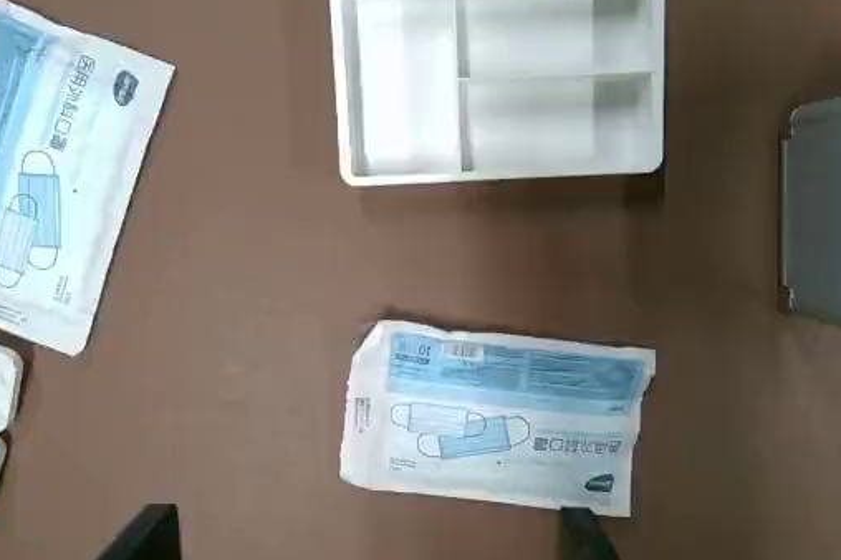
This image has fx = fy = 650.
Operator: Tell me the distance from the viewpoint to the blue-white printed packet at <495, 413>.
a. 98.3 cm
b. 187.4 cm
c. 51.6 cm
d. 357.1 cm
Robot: c.
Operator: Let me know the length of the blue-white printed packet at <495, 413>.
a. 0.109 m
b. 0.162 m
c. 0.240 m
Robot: c.
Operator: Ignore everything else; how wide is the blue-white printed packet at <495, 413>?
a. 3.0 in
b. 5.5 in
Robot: b.
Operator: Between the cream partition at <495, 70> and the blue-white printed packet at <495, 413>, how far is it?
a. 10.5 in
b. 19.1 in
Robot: a.
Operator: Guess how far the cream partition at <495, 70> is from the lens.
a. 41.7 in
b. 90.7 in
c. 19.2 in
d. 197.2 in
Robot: c.
